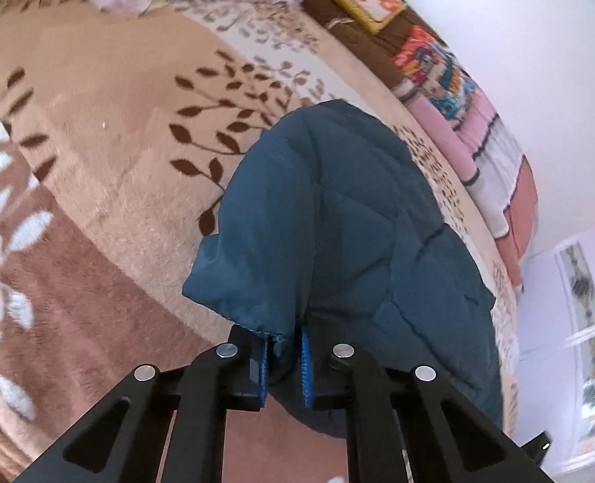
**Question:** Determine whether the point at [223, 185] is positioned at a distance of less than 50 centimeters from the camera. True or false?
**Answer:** True

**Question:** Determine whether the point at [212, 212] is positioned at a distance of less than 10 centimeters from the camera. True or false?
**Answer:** False

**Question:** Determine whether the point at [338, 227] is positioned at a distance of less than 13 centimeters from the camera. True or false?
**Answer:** False

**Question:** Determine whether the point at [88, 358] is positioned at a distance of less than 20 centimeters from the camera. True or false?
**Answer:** True

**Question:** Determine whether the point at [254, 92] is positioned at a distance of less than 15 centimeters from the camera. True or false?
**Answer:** False

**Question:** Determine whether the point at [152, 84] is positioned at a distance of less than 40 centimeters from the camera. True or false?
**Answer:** True

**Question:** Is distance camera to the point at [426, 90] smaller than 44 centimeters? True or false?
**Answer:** False

